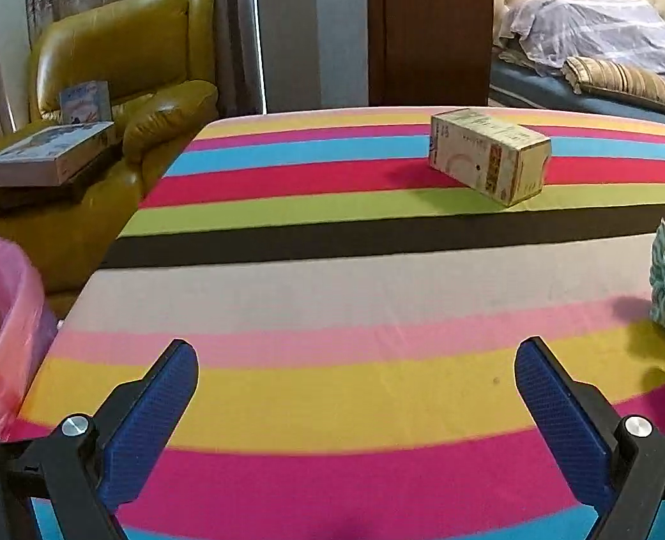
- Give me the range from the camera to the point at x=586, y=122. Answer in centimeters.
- about 46.0 centimeters
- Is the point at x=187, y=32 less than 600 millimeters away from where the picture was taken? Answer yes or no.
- no
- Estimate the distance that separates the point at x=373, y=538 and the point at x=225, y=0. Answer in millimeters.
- about 1782 millimeters
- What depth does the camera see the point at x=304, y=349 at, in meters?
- about 0.196 meters
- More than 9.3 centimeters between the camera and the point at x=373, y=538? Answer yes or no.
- yes
